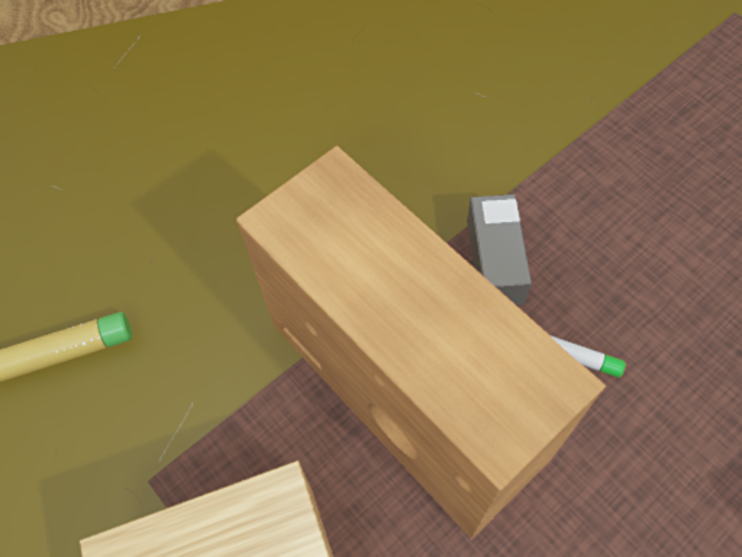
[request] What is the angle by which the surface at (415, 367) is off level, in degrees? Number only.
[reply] 0
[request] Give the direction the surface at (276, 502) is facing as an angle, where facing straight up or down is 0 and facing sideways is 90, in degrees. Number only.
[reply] 0
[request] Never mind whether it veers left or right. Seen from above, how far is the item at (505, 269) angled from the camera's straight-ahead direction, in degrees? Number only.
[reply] 1
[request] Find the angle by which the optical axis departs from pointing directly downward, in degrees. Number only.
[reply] 28
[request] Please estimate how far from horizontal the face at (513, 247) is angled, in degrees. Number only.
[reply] 0
